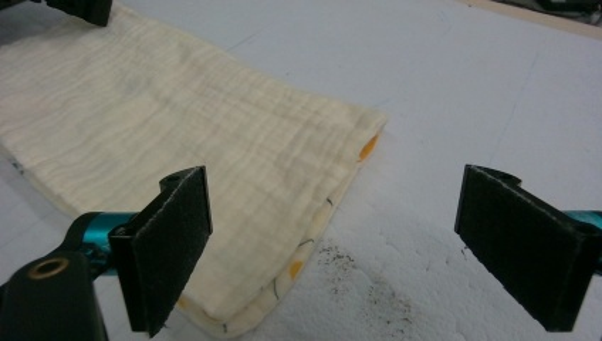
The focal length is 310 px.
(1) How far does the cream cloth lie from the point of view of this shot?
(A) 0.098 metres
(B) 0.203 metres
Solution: B
